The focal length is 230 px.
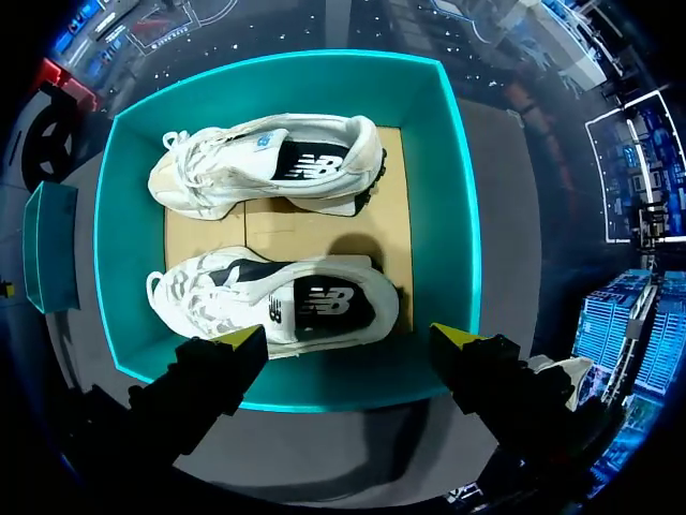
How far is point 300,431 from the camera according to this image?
0.278 meters

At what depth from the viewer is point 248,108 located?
0.207 metres

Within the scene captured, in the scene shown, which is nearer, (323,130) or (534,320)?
(323,130)

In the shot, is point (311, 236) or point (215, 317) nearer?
point (215, 317)

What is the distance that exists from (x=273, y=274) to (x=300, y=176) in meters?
0.110

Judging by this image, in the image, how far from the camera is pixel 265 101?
200mm

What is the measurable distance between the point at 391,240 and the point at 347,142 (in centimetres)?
13.1

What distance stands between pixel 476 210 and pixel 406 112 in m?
0.167

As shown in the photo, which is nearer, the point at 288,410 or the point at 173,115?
the point at 288,410

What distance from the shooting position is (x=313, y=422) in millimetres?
280

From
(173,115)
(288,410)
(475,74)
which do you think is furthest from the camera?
(475,74)

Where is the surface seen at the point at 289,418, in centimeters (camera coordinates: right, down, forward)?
(-9.3, 27.3, 27.7)

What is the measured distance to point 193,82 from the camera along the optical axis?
13.6cm

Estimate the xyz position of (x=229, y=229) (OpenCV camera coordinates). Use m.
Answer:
(-0.152, -0.023, 0.265)

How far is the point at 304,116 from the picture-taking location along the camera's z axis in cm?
18.5

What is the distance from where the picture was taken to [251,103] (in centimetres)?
19.9

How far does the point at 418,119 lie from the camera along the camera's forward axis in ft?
0.711

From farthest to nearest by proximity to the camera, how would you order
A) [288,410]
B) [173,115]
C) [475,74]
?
1. [475,74]
2. [173,115]
3. [288,410]

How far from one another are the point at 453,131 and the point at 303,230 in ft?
0.651

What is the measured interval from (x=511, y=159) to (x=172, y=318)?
56.3 cm

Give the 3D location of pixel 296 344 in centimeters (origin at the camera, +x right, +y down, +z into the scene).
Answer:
(-4.4, 8.2, 17.6)

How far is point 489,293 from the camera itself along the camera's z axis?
0.987 ft

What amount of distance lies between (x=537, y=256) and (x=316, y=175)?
0.400m
